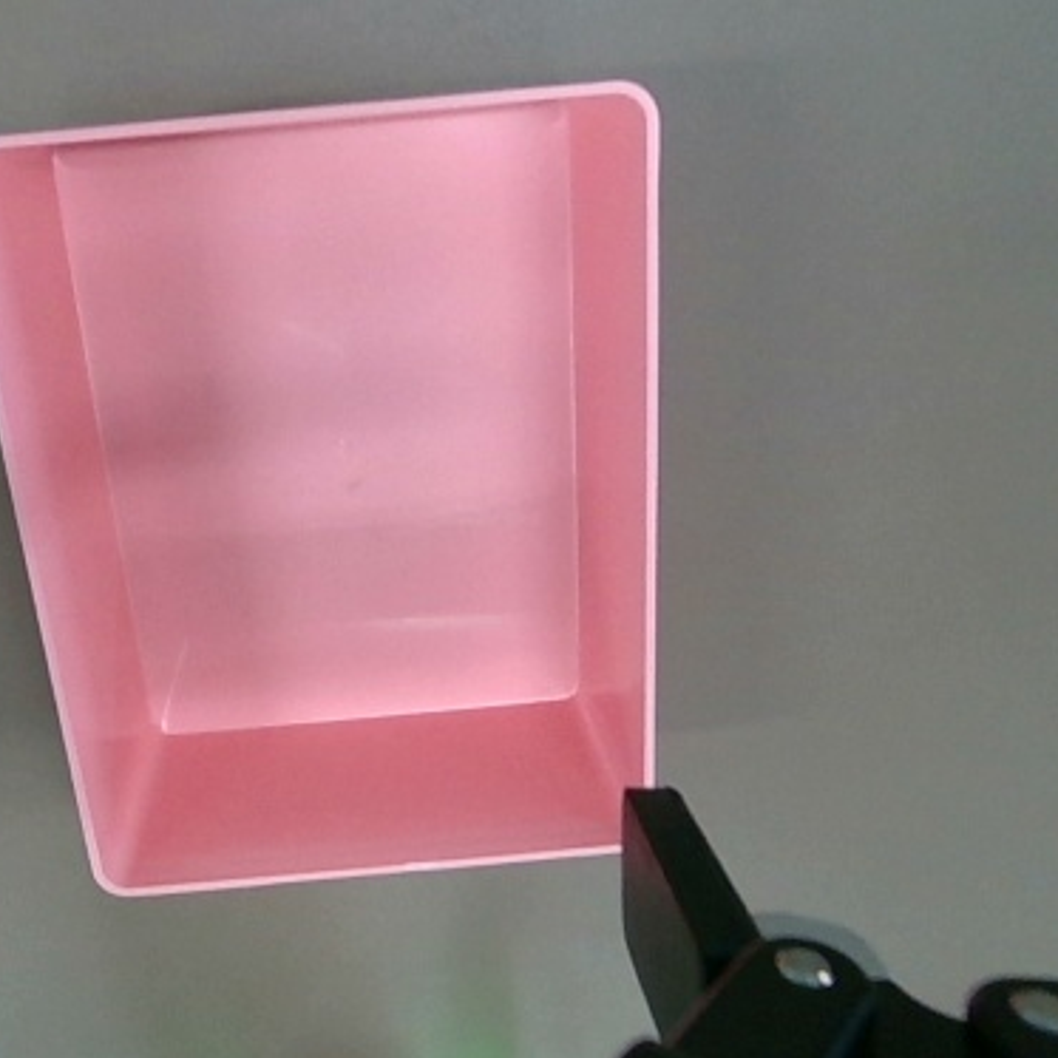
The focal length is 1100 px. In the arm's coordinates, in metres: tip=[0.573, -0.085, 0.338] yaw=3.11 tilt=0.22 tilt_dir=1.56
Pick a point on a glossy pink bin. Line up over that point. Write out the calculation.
Glossy pink bin: pixel (319, 355)
Spot straight below the gripper: (333, 295)
Offset right in the picture ≈ -0.008 m
Offset up in the picture ≈ -0.027 m
Picture right, in the arm's axes = (cos(yaw), sin(yaw)) = (cos(3.11), sin(3.11)) = (-1.000, 0.032)
Picture up, in the arm's axes = (-sin(yaw), cos(yaw)) = (-0.032, -1.000)
Move = offset right × picture right + offset up × picture up = -0.008 × (-1.000, 0.032) + (-0.027) × (-0.032, -1.000) = (0.009, 0.027) m
New position = tip + move = (0.573, -0.085) + (0.009, 0.027) = (0.582, -0.058) m
Length of the move = √(0.009² + 0.027²) = 0.028 m
Lined up already (within 0.02 m)? 0.028 ≥ 0.02, so no
